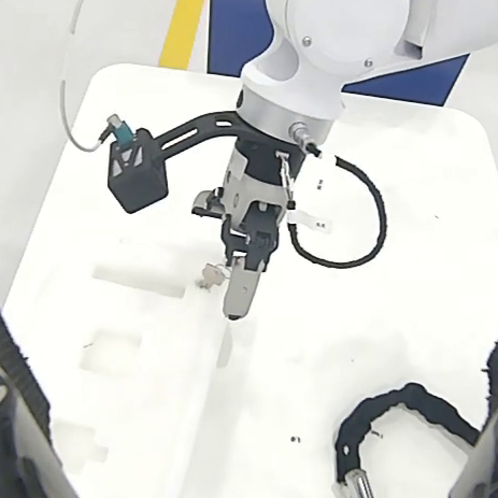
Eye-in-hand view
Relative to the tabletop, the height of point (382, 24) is 32.6 cm.
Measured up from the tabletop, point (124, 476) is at 3.4 cm.
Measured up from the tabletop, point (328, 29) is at 32.1 cm.
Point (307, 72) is 28.8 cm above the tabletop.
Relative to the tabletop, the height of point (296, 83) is 27.9 cm.
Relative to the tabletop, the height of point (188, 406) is 3.5 cm.
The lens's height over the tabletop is 49.2 cm.
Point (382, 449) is 0.0 cm above the tabletop.
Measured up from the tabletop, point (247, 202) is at 19.0 cm.
